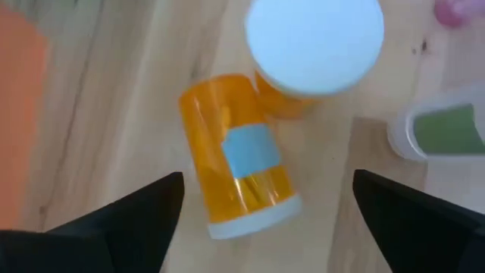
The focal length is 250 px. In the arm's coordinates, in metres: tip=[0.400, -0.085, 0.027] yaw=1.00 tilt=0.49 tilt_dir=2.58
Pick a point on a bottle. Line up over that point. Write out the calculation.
Bottle: at (251, 197)
Spot straight below the gripper: (267, 181)
Offset right in the image ≈ -0.008 m
Offset up in the image ≈ -0.006 m
Image right, in the arm's axes = (cos(yaw), sin(yaw)) = (cos(1.00), sin(1.00)) = (0.540, 0.841)
Image up, in the arm's axes = (-sin(yaw), cos(yaw)) = (-0.841, 0.540)
Move = offset right × image right + offset up × image up = -0.008 × (0.540, 0.841) + (-0.006) × (-0.841, 0.540) = (0.001, -0.010) m
Goal = tip + move = (0.400, -0.085) + (0.001, -0.010) = (0.401, -0.095) m
Distance to move = √(0.001² + (-0.010)²) = 0.010 m
Lined up before moving (within 0.02 m)? 0.010 < 0.02, so yes
